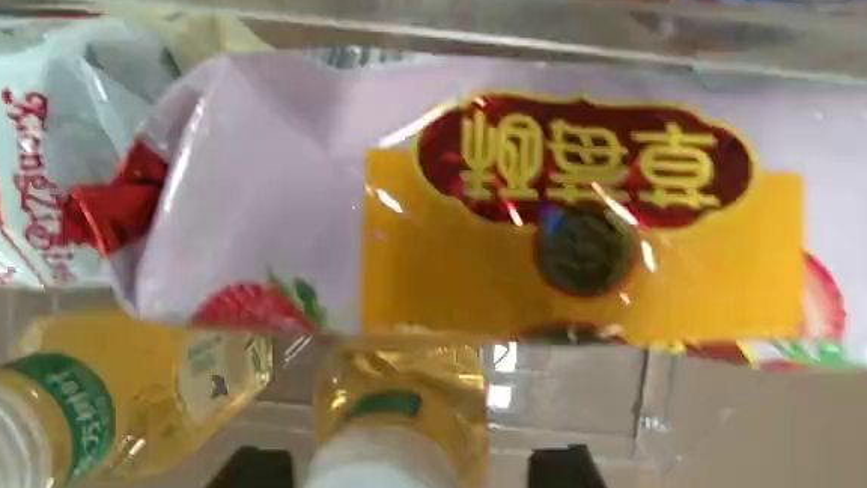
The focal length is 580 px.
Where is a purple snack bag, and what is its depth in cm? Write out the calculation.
Location: (584, 213)
Edges: (494, 338), (513, 61)
Apparent size = sqrt((513 - 494)**2 + (338 - 61)**2) = 278 px
Real size ~ 5.3 cm
Distance = focal length * real size / apparent size = 580 * 5.3 / 278 = 11.1 cm
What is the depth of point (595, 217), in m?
0.11
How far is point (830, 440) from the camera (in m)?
0.29
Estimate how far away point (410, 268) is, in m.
0.10
